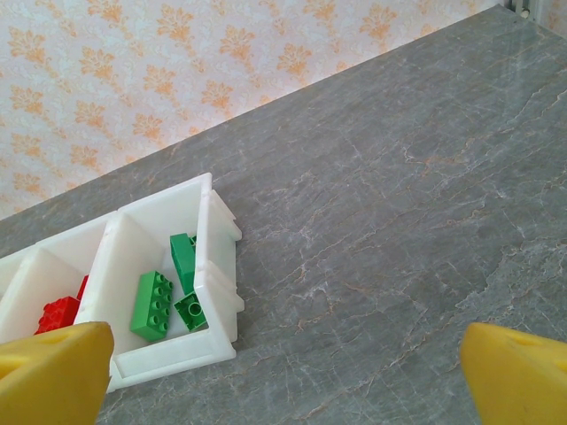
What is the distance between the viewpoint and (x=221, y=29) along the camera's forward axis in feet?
1.720

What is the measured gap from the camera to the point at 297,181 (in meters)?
0.427

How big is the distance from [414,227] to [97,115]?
1.824 feet

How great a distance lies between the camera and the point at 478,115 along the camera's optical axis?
38.2 cm

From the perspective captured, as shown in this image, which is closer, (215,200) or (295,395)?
(295,395)

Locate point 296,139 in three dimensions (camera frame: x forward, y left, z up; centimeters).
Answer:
(48.4, -1.3, 9.8)

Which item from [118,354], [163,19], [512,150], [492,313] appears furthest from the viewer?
[163,19]

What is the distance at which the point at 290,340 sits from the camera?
299mm

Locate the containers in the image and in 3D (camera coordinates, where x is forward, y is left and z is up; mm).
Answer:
[216, 266], at (301, 61, -49)

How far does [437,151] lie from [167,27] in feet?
1.395

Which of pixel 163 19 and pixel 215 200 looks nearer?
pixel 215 200

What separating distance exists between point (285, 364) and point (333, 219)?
151 millimetres

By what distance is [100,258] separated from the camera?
0.343 metres

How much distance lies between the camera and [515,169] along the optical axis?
1.053 ft

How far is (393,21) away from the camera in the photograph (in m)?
0.539

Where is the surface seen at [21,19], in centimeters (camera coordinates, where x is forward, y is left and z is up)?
(48.9, 37.7, 27.1)

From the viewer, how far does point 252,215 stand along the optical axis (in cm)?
41.8

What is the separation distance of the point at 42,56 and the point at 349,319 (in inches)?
23.07
